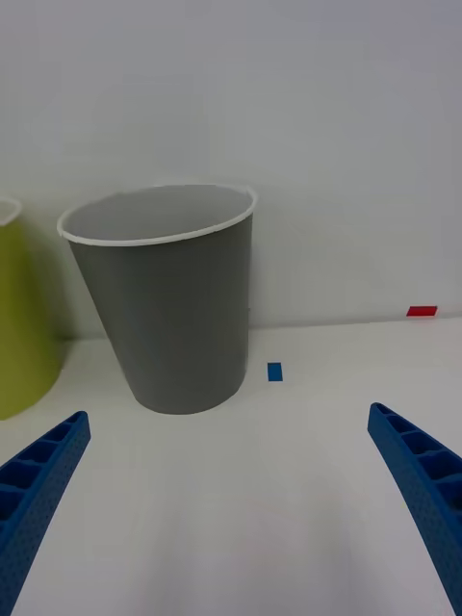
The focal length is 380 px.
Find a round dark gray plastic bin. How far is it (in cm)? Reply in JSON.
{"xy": [172, 287], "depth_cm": 33.9}
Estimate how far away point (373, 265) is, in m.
0.539
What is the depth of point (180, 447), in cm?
40.7
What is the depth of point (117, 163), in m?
0.460
